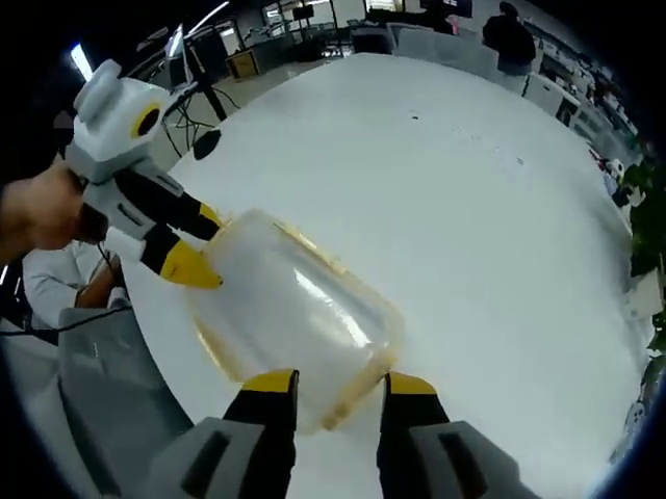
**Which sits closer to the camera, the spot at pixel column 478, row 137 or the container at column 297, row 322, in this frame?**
the container at column 297, row 322

